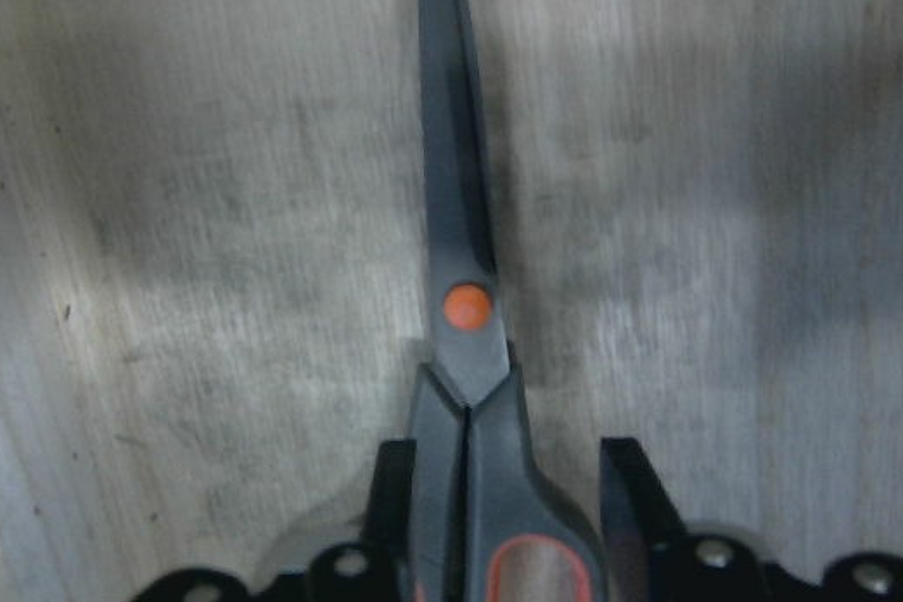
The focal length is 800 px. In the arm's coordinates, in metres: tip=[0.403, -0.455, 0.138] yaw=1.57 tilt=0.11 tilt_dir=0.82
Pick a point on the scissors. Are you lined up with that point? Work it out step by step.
Scissors: pixel (485, 502)
Where the gripper would land: (498, 449)
Error right in the image ≈ -0.004 m
Error up in the image ≈ -0.011 m
Image right, in the arm's axes = (cos(yaw), sin(yaw)) = (cos(1.57), sin(1.57)) = (0.001, 1.000)
Image up, in the arm's axes = (-sin(yaw), cos(yaw)) = (-1.000, 0.001)
Move = error right × image right + error up × image up = -0.004 × (0.001, 1.000) + (-0.011) × (-1.000, 0.001) = (0.011, -0.004) m
Target = tip + move = (0.403, -0.455) + (0.011, -0.004) = (0.414, -0.459) m
Length of the move = √(0.011² + (-0.004)²) = 0.012 m
Lined up (within 0.02 m)? 0.012 < 0.02, so yes
